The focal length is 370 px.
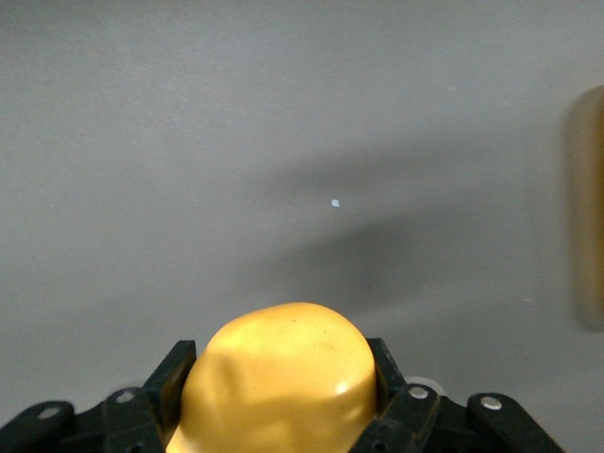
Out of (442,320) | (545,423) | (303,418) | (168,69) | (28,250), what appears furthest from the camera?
(545,423)

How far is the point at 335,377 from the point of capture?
12.1cm

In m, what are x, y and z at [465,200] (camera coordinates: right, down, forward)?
(0.154, -0.029, 0.348)

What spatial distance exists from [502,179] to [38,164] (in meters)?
0.417

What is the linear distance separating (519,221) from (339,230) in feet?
0.590

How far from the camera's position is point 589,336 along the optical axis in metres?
0.405

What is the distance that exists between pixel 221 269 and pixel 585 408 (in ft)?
1.502

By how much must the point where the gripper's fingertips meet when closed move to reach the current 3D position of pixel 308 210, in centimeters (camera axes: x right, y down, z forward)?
(1.3, -8.0, 17.5)

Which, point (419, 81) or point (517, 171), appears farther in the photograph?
point (517, 171)

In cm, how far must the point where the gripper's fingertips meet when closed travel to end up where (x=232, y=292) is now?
20.2

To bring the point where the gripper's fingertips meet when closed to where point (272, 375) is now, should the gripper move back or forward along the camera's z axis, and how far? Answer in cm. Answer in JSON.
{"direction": "back", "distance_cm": 4.4}

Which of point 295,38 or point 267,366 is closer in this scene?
point 267,366

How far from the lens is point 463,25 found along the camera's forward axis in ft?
0.996

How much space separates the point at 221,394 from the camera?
121mm

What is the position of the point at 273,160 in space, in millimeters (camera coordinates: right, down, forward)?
(-28, -62, 324)

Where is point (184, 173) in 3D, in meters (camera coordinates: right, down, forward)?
(-0.106, -0.051, 0.321)

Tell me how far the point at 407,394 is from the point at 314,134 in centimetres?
25.0

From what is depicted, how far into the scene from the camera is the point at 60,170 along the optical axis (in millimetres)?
313

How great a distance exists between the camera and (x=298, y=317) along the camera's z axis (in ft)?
0.445

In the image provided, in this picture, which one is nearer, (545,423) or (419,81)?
(419,81)

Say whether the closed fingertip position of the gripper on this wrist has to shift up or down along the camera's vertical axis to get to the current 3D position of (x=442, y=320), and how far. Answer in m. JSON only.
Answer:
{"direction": "down", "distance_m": 0.033}

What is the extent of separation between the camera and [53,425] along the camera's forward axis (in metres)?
0.098

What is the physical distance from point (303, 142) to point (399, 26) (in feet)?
0.404

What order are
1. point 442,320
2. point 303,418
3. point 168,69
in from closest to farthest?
point 303,418 → point 168,69 → point 442,320

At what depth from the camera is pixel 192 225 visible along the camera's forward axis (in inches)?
13.19

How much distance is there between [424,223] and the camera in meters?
0.352

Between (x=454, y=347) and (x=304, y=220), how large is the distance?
0.220 m
